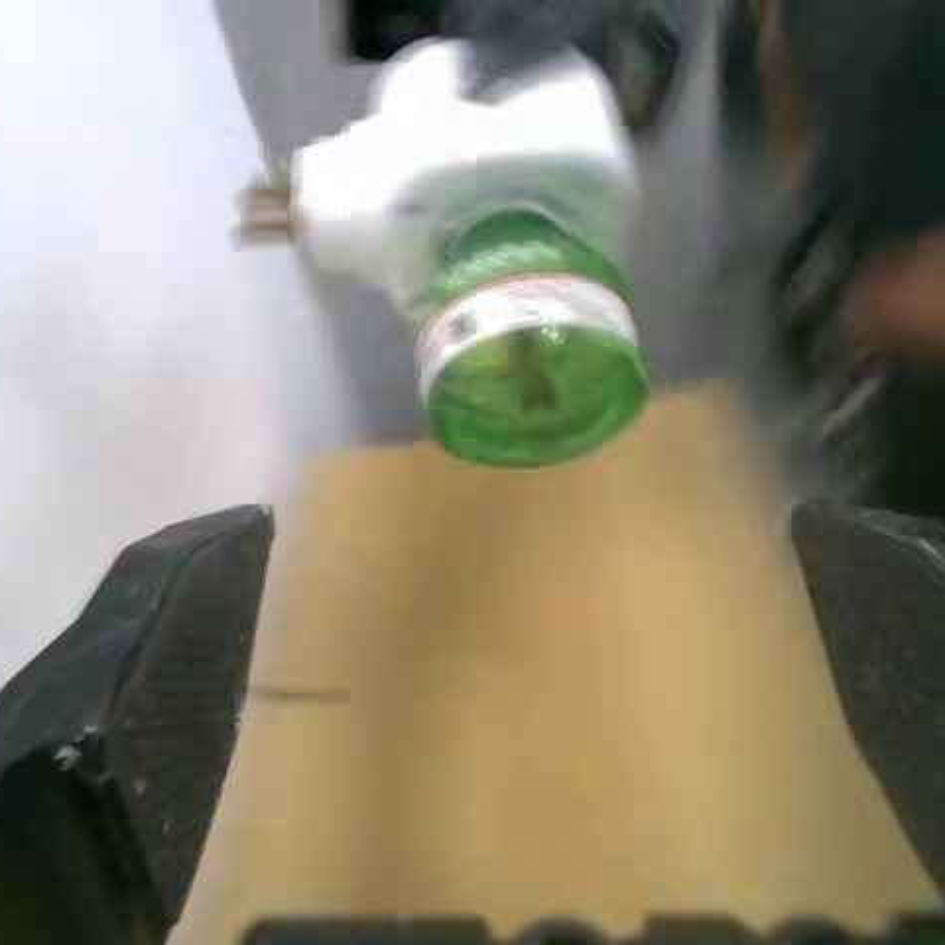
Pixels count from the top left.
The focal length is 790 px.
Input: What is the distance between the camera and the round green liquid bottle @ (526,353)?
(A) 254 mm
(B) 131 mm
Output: B
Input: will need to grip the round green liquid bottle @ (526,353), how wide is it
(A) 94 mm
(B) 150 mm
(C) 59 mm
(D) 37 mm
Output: D
